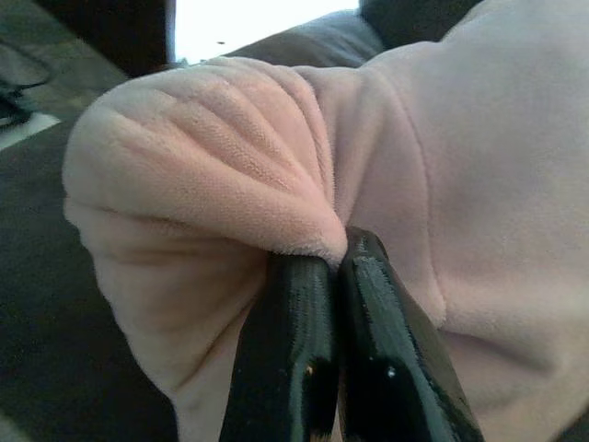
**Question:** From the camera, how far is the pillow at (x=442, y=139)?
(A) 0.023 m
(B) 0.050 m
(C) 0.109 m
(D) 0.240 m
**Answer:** C

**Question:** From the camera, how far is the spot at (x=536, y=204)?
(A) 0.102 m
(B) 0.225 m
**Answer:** A

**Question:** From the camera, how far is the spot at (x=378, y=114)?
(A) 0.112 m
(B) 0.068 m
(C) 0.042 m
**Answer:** A

